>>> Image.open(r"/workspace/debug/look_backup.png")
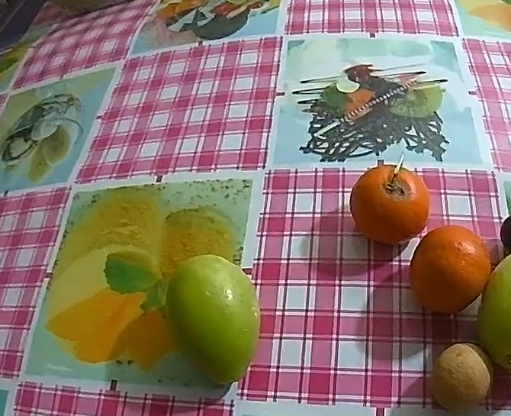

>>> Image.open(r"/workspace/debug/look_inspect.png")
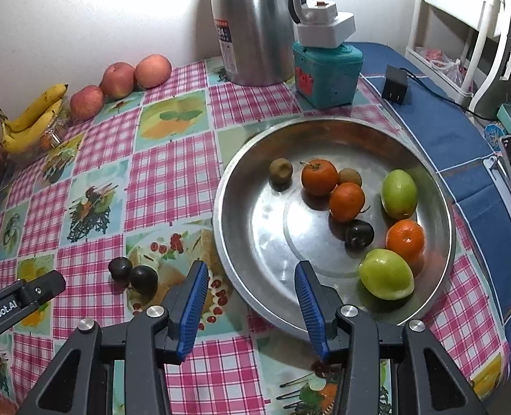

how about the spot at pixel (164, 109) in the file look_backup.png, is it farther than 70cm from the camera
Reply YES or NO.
NO.
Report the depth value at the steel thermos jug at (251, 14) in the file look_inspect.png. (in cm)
24.5cm.
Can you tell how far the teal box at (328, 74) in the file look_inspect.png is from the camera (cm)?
24.6cm.
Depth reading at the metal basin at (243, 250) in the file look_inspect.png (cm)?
20.0cm.
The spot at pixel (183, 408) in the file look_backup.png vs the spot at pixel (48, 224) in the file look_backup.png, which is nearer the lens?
The spot at pixel (183, 408) in the file look_backup.png.
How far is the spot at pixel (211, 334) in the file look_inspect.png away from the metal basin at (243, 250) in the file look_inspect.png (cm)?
7.9cm.
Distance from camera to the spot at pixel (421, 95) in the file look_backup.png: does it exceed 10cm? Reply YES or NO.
YES.
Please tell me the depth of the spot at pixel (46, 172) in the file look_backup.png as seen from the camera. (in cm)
29.4cm.
